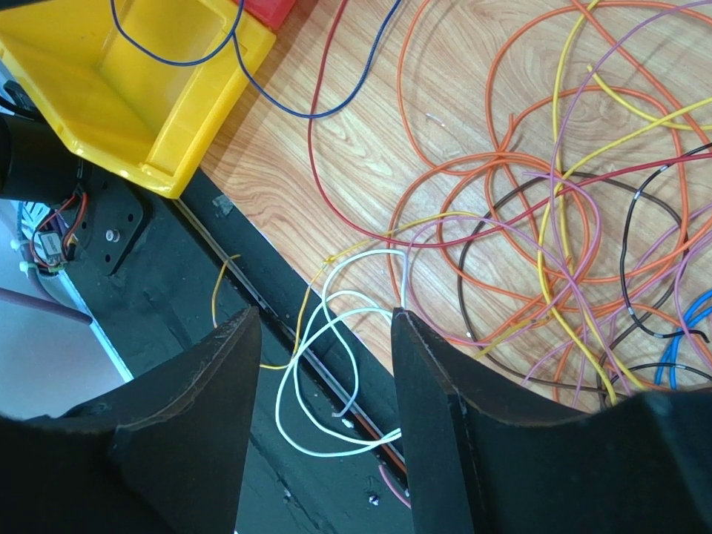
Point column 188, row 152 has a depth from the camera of 28.5 cm.
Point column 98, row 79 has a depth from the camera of 36.0 cm.
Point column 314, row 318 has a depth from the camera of 28.7 cm.
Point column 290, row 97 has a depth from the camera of 29.2 cm.
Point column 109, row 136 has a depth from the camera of 29.5 cm.
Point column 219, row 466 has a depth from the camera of 9.6 cm.
